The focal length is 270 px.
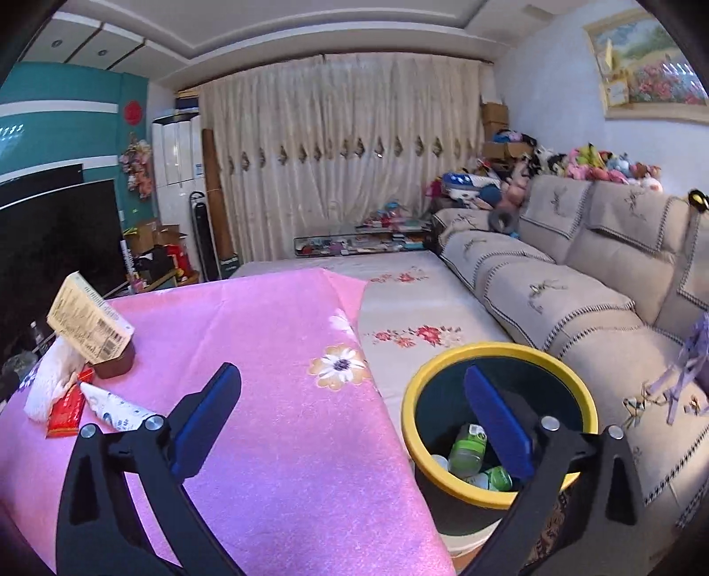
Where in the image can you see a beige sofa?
[576, 288]

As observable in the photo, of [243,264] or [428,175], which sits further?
[243,264]

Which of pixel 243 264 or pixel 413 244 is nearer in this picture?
pixel 413 244

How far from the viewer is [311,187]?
2652mm

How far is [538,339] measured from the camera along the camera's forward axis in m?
0.804

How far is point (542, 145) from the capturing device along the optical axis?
1593 millimetres

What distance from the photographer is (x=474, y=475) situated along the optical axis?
0.982ft

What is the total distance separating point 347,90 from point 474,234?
1899 mm

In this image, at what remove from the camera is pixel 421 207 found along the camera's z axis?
8.688ft

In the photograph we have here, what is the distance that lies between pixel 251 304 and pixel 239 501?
29.7 centimetres

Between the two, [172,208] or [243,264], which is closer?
[172,208]

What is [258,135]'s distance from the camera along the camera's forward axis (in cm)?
235.1

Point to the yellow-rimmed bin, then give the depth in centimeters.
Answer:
(501, 355), 32.5 centimeters

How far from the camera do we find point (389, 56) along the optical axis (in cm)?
198.5

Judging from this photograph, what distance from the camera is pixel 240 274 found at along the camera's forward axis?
2277mm

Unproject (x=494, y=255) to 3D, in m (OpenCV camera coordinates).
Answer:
(0.773, -0.188, 1.337)

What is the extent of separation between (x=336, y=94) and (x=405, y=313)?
2.254 m

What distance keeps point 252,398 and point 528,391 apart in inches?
13.64

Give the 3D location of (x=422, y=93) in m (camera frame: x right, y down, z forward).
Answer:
(0.707, -1.964, 2.145)
